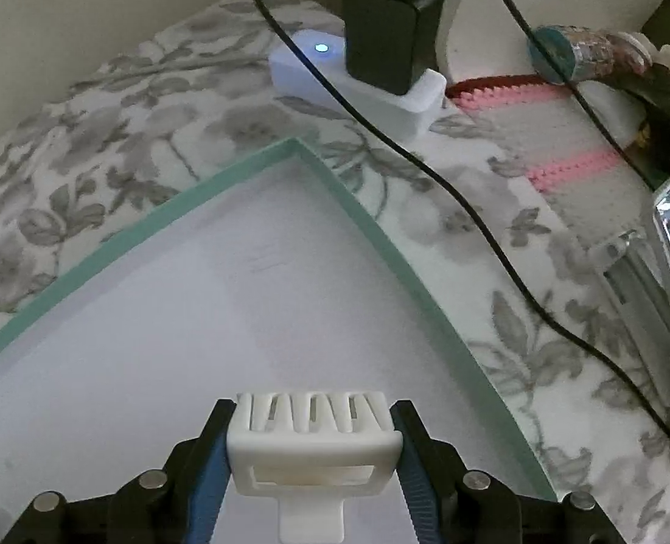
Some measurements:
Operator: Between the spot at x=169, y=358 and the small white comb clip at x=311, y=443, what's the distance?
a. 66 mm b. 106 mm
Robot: b. 106 mm
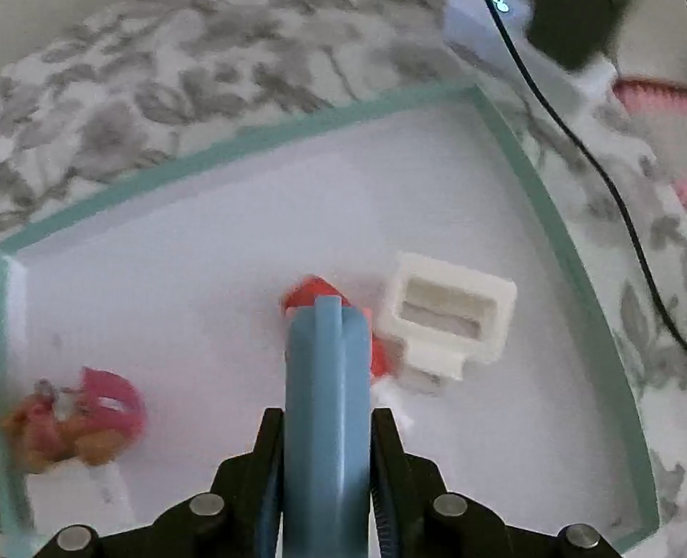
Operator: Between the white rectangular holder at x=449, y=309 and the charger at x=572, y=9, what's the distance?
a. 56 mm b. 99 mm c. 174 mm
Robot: c. 174 mm
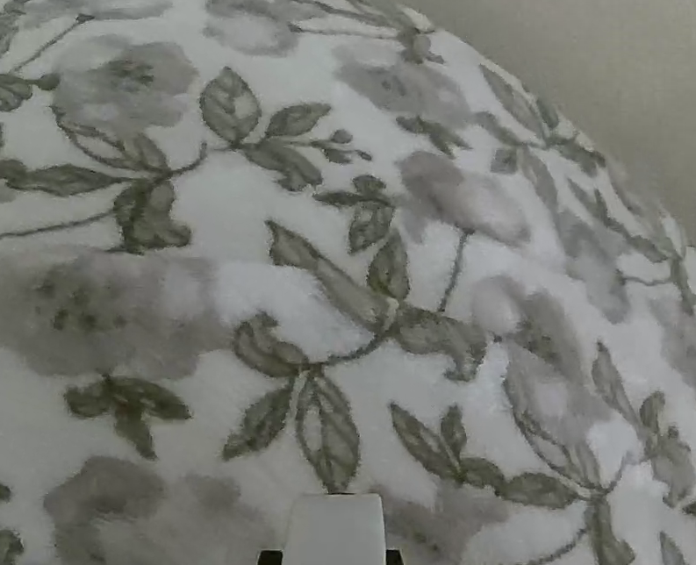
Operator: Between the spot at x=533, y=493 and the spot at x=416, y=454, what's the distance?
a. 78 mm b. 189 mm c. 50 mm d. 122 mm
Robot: c. 50 mm
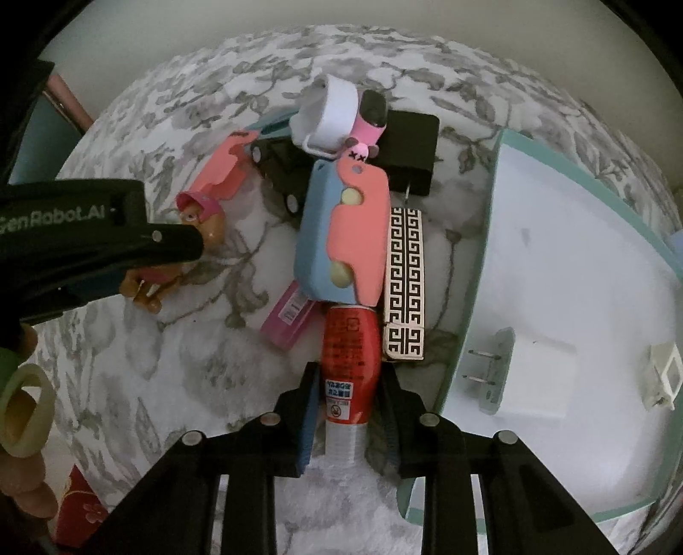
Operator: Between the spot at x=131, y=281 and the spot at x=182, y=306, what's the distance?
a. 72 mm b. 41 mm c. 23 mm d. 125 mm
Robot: b. 41 mm
